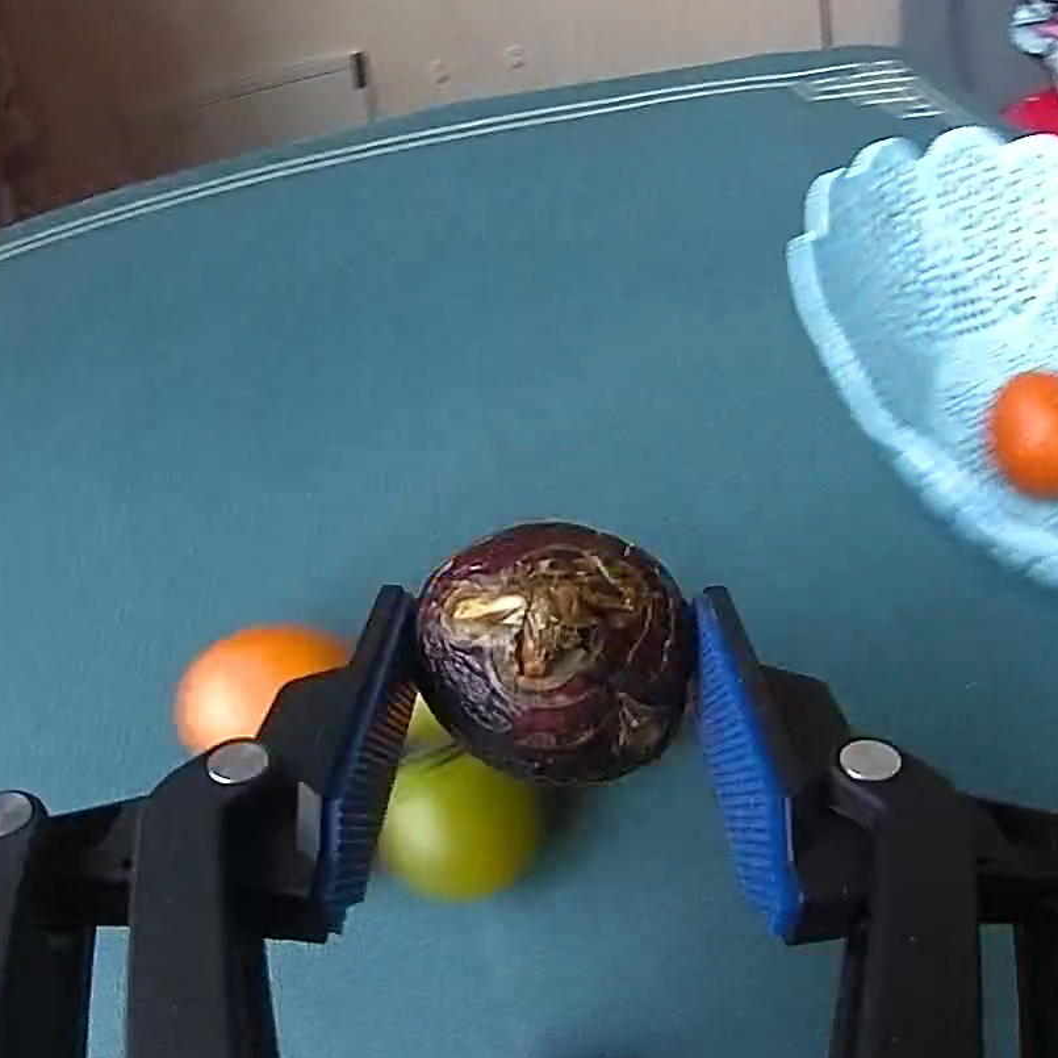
Suppose the pale blue perforated plastic basket at column 953, row 267 gets flicked horizontally so it leaves the picture as soon as possible. Does it go right or left?
right
Suppose you stand behind the camera facing the same way. Which shoulder, right or left, is the pale blue perforated plastic basket at column 953, row 267 farther from?
left
If the dark brown fruit at column 552, row 635 and the large green tomato at column 464, row 824 were lined up directly in front of the lens without changing how far each is from it, which would be at least partly hidden, the large green tomato at column 464, row 824 or the dark brown fruit at column 552, row 635?
the large green tomato
With +z pointing forward from the camera, does the large green tomato at column 464, row 824 have the lesser z coordinate compared with the dark brown fruit at column 552, row 635?
no
